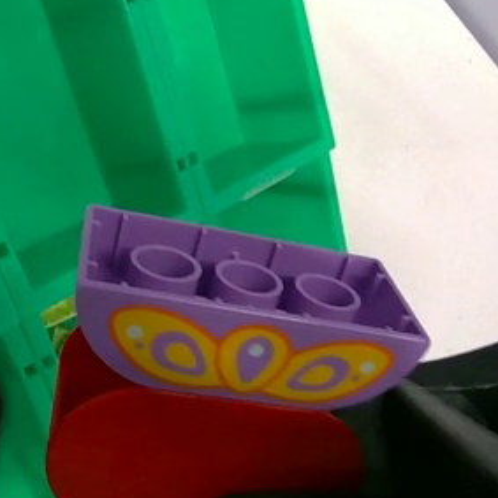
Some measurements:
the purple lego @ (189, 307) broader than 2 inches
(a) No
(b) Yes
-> a
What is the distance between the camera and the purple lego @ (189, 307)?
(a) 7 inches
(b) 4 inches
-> b
